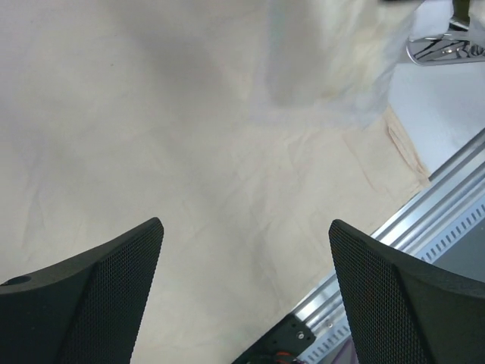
Along the approach vector, what's the offset from the TCP to the cloth located at (129, 128)? [meters] Digits only.

0.184

From the jaws, how far left or right is the cloth located at (129, 128)? [meters] Digits only. Count right as positive.

-0.135

